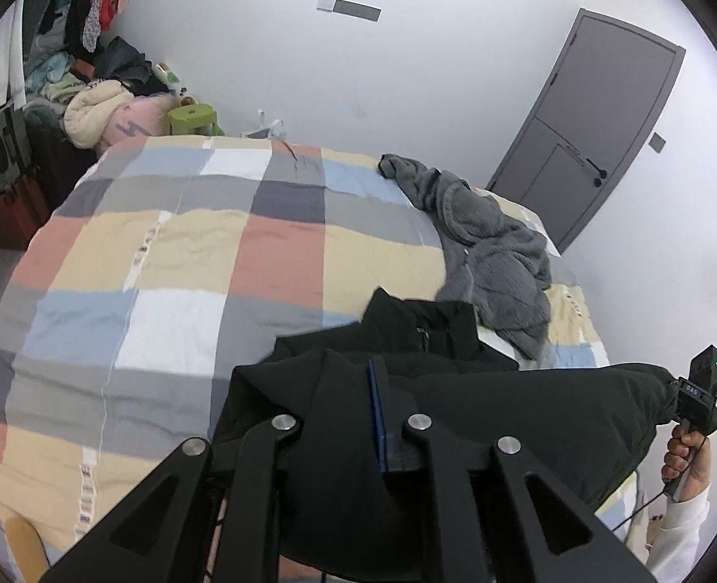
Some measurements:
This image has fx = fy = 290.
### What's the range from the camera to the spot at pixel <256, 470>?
About 6.0 centimetres.

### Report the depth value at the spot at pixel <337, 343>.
About 41.5 centimetres.

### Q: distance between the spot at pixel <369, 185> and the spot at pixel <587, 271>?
About 127.4 centimetres.

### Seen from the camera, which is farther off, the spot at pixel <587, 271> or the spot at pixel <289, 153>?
The spot at pixel <587, 271>.

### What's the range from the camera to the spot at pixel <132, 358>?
About 33.7 centimetres.

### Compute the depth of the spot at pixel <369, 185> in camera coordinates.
About 80.9 centimetres.

